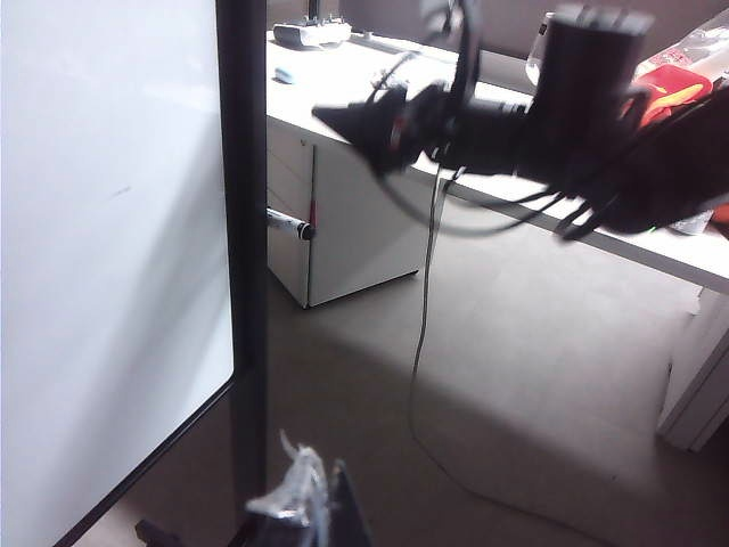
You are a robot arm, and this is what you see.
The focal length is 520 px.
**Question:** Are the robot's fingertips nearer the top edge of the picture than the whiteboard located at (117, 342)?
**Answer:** no

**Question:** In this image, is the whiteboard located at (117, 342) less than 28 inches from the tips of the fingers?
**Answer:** yes

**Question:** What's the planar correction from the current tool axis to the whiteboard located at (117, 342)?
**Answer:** 7.1 inches left; 5.8 inches down

